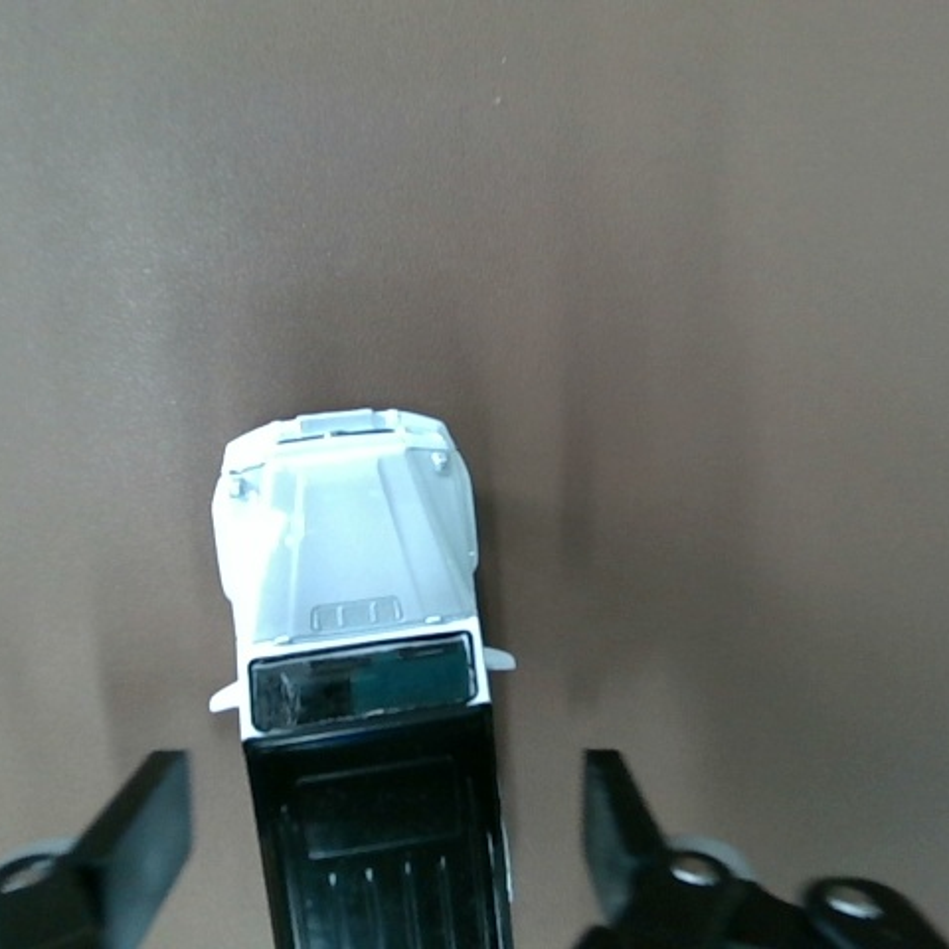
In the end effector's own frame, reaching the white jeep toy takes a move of 3 millimeters left, 31 millimeters up and 27 millimeters back.
